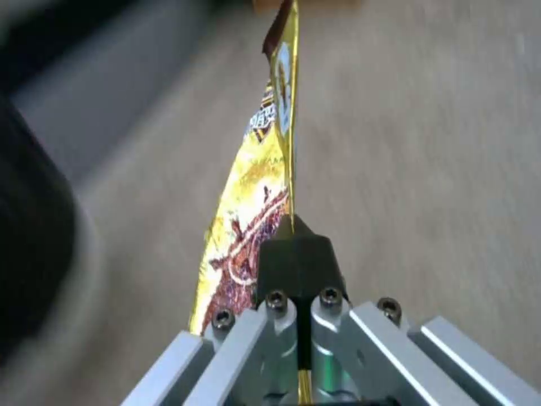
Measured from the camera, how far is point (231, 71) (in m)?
0.877

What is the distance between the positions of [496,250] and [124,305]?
22.13 inches

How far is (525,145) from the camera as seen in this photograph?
1.427 feet

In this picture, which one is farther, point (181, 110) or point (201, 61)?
point (201, 61)

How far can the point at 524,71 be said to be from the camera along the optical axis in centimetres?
52.8

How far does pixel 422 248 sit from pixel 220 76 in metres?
0.706

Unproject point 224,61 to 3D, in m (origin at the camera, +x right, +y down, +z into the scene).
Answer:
(-0.155, -0.350, 0.931)

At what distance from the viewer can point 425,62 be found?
0.628 m

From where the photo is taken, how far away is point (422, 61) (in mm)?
634

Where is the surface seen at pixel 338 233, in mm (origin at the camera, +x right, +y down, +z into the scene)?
(107, 40, 438)

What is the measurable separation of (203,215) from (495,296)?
46.0 centimetres

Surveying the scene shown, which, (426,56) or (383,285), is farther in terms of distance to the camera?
(426,56)

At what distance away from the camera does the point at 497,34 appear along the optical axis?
0.613 meters

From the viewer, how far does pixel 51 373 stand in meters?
0.435

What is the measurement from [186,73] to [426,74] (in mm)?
714

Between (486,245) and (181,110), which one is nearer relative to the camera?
(486,245)

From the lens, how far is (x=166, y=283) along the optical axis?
474mm

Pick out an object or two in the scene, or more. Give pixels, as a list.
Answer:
- gold snack wrapper (248, 225)
